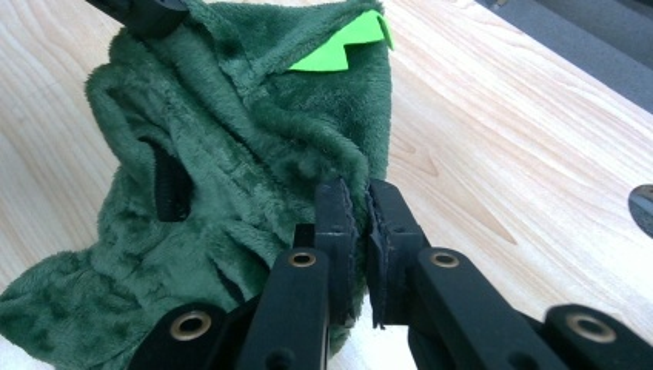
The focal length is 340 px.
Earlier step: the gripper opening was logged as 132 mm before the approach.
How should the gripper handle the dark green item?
Pinch a fold of the soft fabric firmly and lift it slowly so it doesn't slip or snag.
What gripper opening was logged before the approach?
The gripper opening was logged as 132 mm.
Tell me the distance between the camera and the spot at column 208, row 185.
about 149 mm
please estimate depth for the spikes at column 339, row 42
about 113 mm
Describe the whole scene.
A crumpled, fluffy dark green fabric item with a bright green zigzag trim lies on a pale wood-grain table. Black gripper fingers reach in from the bottom of the view and close around part of it. Another black object is partly visible at the top left.
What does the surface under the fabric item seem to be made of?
Light wood or wood-look laminate
